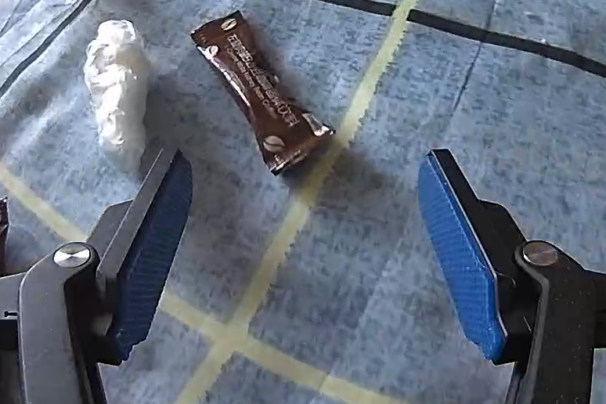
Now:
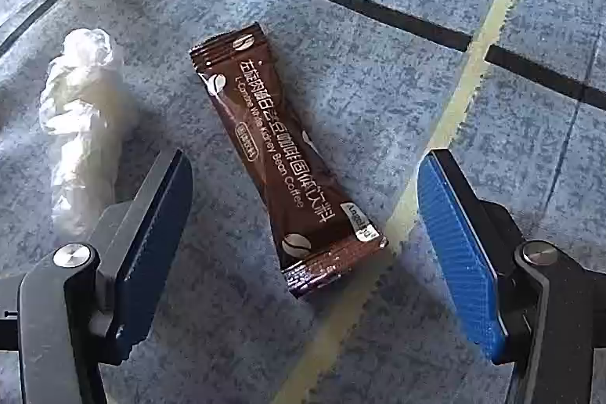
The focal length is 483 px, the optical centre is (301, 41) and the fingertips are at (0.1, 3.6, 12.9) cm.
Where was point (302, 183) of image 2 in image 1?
[275, 103]
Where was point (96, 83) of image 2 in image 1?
[126, 52]
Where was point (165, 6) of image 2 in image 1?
[169, 7]
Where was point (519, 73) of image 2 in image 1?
[433, 26]
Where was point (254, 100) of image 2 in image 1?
[239, 58]
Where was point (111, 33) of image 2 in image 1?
[132, 23]
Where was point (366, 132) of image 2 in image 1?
[320, 74]
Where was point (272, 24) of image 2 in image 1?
[249, 11]
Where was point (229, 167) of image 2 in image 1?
[224, 105]
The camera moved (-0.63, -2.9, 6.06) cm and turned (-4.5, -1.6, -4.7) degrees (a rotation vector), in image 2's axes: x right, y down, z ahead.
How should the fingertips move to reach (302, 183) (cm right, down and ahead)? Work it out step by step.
Same point in image 1: (275, 103)
Lens distortion: small
Without the rotation = (275, 103) rotated by (4.5, 1.6, 4.7) degrees = (285, 63)
Parallax in y = 63 - 183 = -120 px
Pixels from centre = 63 - 41 = 22 px
Depth = (focal length * move down - pixels from centre * move ahead) / parallax = (483 * (-2.9) - 22 * 6.06) / (-120) = (-1400.7 - 133.32) / (-120) = -1534.02 / (-120) = 12.8 cm
Right of the camera = (x - centre x) * depth / focal length = (302 - 301) * 12.8 / 483 = 0.0 cm
Down from the camera = (y - centre y) * depth / focal length = (183 - 41) * 12.8 / 483 = 3.8 cm
Offset = (right, down, depth) - fingertips = (0.0, 3.8, 12.8) - (0.1, 3.6, 12.9) = (-0.1, 0.2, -0.1) cm
Is that point where the fingertips would close? yes
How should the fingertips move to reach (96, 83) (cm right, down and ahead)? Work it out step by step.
Same point in image 1: (126, 52)
Lens distortion: significant, but it mostly cancels in the depth
Without the rotation = (126, 52) rotated by (4.5, 1.6, 4.7) degrees = (142, 0)
Parallax in y = 0 - 83 = -83 px
Pixels from centre = 0 - 41 = -41 px
Depth = (focal length * move down - pixels from centre * move ahead) / parallax = (483 * (-2.9) - (-41) * 6.06) / (-83) = (-1400.7 - (-248.46)) / (-83) = -1152.24 / (-83) = 13.9 cm
Right of the camera ≈ -6.3 cm
Down from the camera ≈ 1.3 cm
Offset = (right, down, depth) - fingertips = (-6.3, 1.3, 13.9) - (0.1, 3.6, 12.9) = (-6.4, -2.3, 1.0) cm
Is that point where the fingertips would close? no
